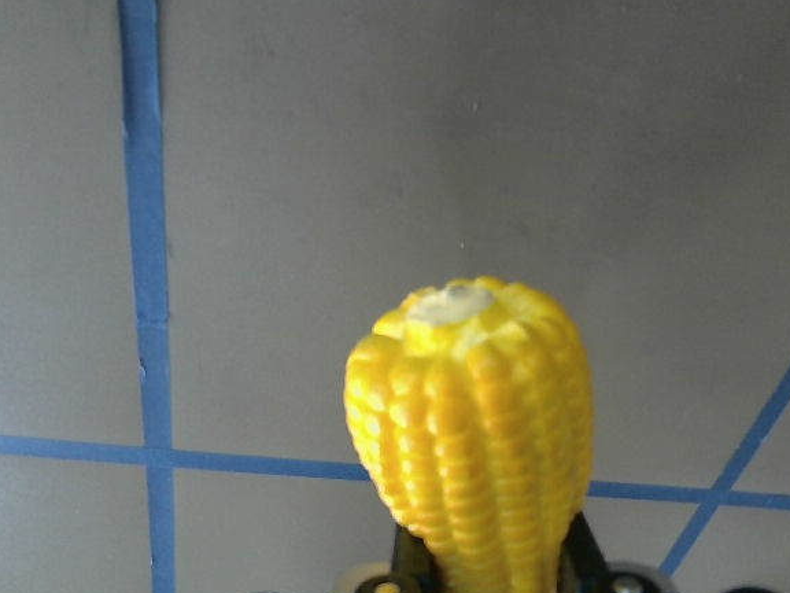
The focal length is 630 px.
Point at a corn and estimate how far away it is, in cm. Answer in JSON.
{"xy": [468, 393], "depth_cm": 11.0}
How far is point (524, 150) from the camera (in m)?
0.188
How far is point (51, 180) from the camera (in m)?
0.180
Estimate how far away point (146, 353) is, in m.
0.216
